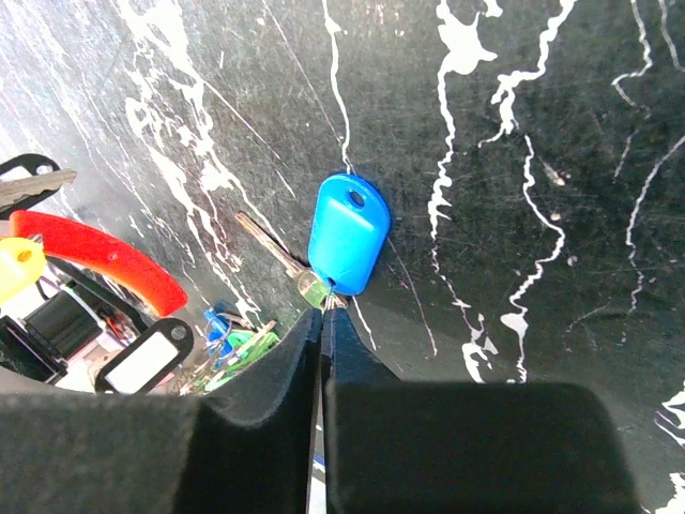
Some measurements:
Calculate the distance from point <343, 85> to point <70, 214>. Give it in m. 0.303 meters.
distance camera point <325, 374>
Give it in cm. 9.0 centimeters.
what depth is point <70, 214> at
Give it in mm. 334 millimeters.
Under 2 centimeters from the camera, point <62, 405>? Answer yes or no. No.
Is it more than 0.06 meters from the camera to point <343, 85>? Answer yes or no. Yes.
